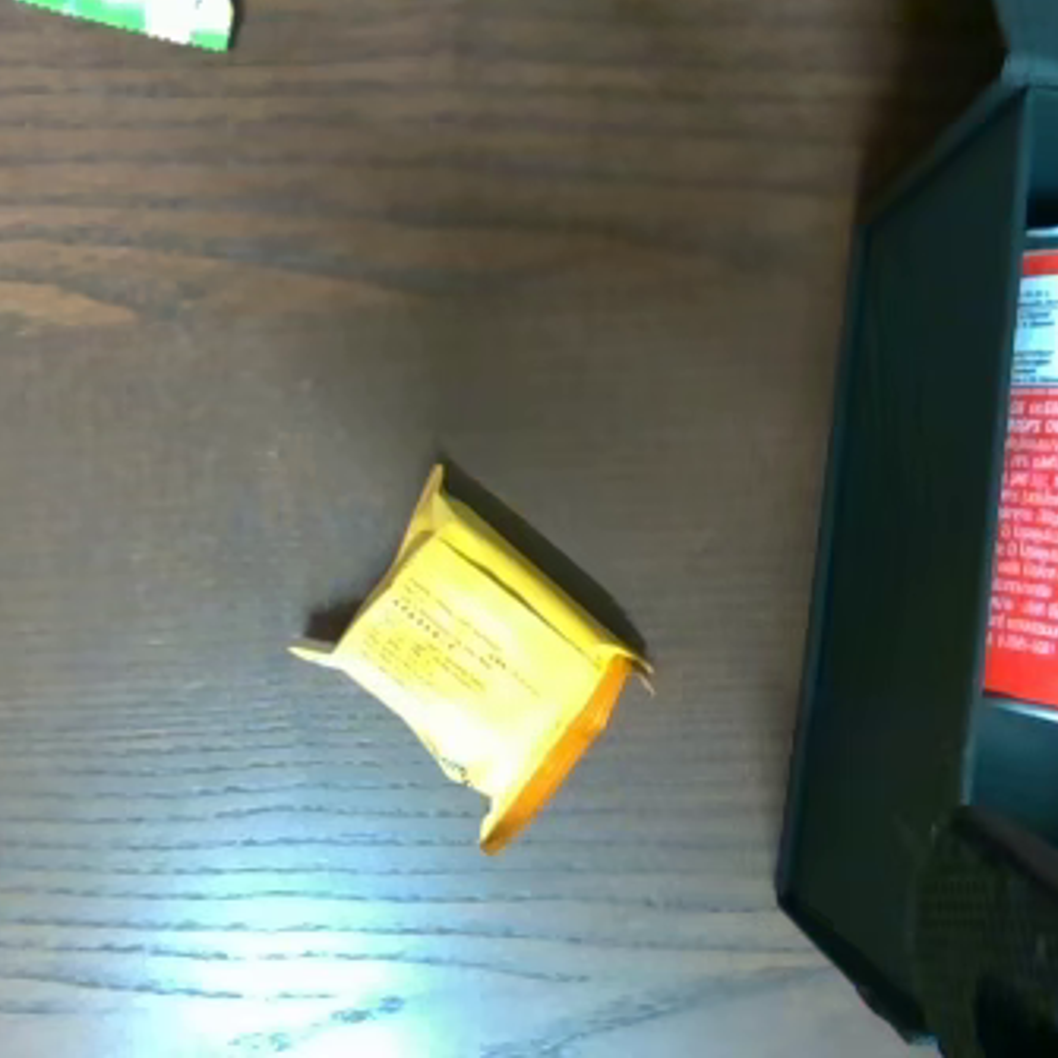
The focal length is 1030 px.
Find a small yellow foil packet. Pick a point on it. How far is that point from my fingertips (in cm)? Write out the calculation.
Where the fingertips would meet: at (426, 854), depth ≈ 9.5 cm
Small yellow foil packet: at (475, 649), depth ≈ 24.2 cm
Forward = object depth − fingertip depth = 24.2 − 9.5 = 14.7 cm
Right of the fingertips ≈ 1.0 cm
Down from the fingertips ≈ 0.3 cm
Total distance = √(forward² + right² + down²) = √(14.7² + 1.0² + 0.3²) = 14.7 cm
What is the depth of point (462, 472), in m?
0.27
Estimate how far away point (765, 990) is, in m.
0.26
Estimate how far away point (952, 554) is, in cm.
20.0
